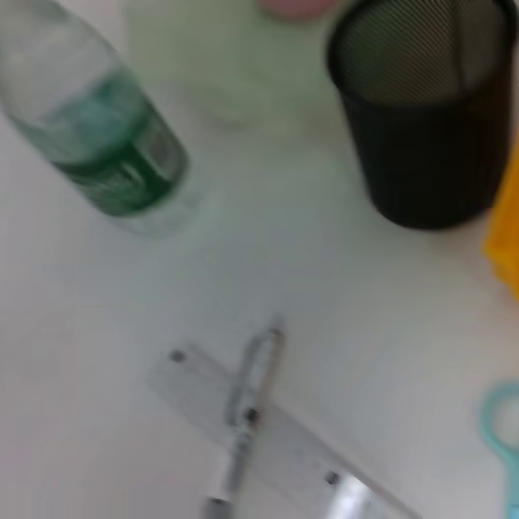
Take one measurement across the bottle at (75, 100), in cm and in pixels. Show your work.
Physical span ≈ 5.8 cm
Edge pixels: (31, 143), (119, 58)
Span in the image = sqrt((119 - 31)^2 + (143 - 58)^2) = 122 px
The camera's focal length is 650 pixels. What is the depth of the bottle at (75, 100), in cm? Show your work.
Depth = focal length * physical span / span in the image = 650 * 5.8 / 122 = 30.9 cm
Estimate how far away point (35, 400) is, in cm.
35.2
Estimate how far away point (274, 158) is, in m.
0.396
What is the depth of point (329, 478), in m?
0.297
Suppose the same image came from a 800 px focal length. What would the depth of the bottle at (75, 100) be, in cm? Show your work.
Depth = focal length * physical span / span in the image = 800 * 5.8 / 122 = 38.0 cm
